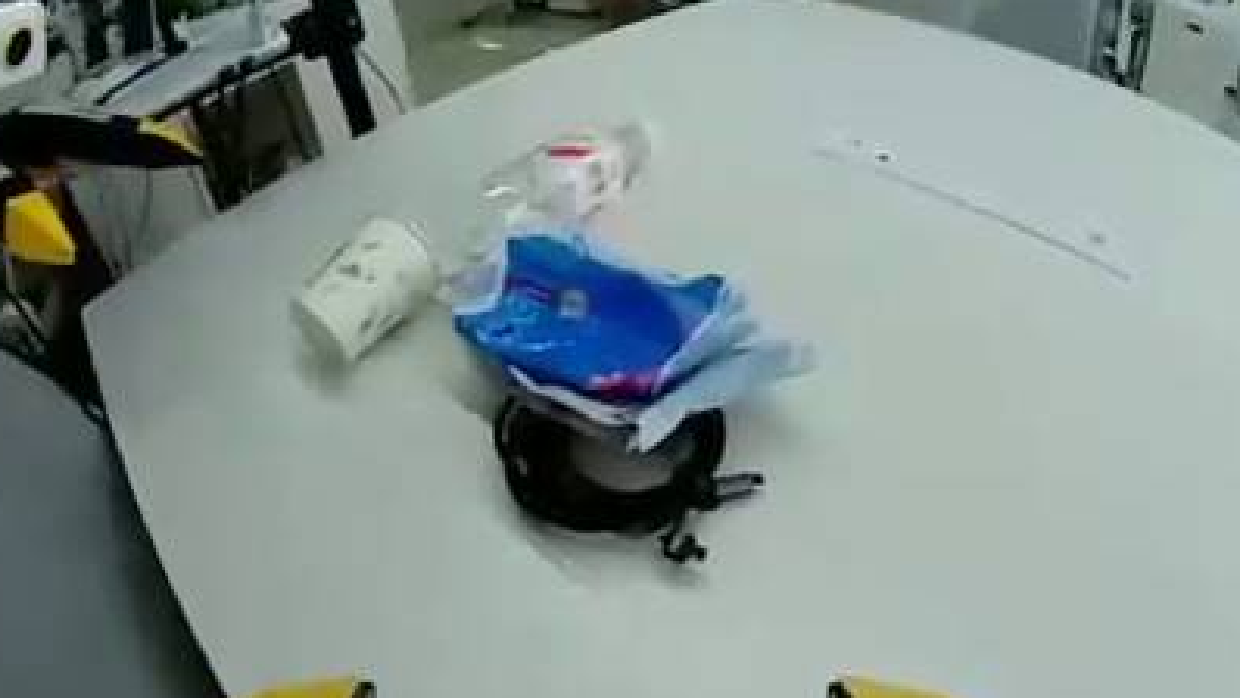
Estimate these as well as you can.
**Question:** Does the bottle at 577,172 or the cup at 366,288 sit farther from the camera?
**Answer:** the bottle

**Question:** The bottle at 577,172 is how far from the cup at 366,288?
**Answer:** 0.168 metres

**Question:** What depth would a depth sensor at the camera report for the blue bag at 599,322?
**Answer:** 0.323 metres

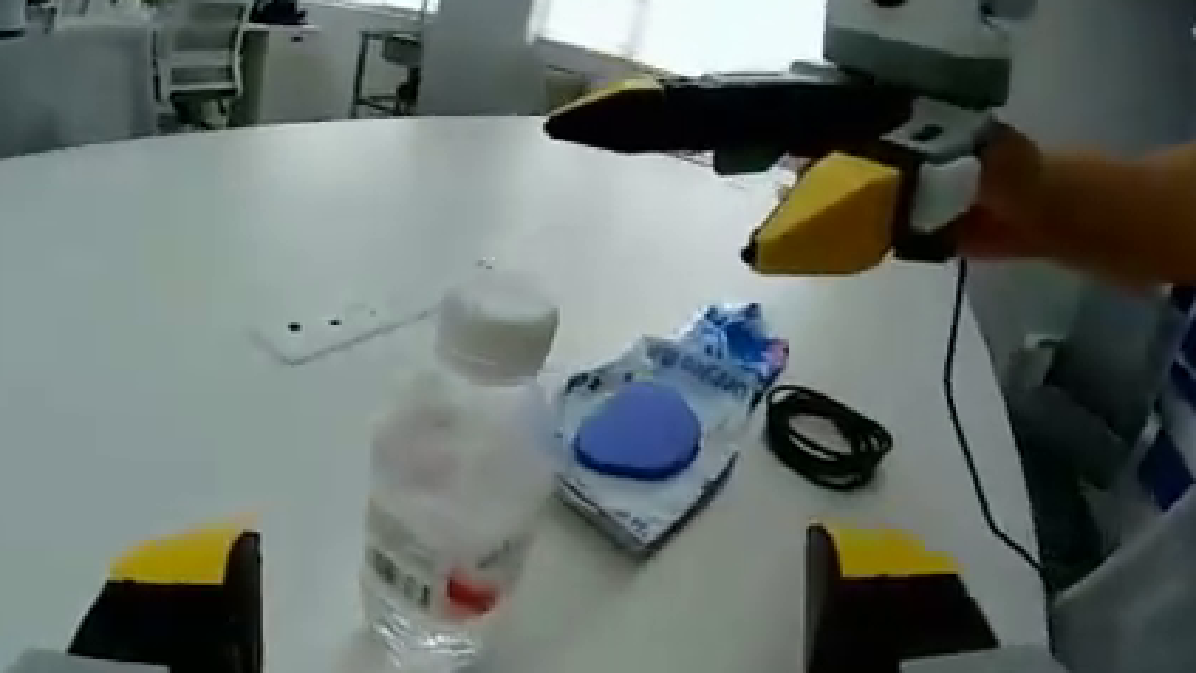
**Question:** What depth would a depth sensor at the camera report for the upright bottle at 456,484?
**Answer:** 0.160 metres

